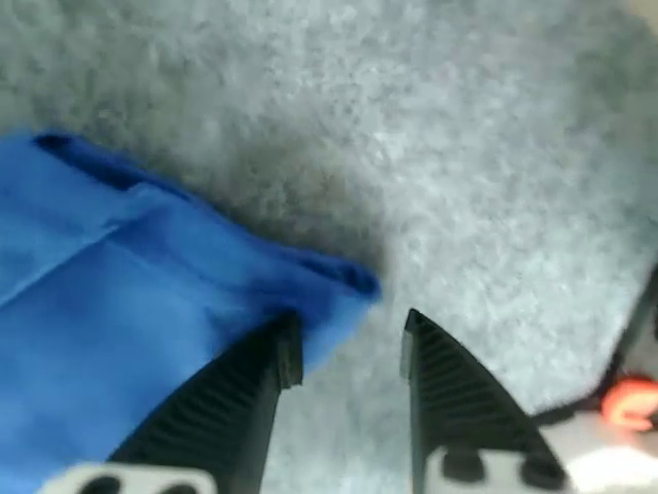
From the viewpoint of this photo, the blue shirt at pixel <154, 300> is 4.5 inches away.
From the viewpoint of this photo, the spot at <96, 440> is 5.1 inches away.
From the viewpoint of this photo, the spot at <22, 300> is 4.3 inches away.
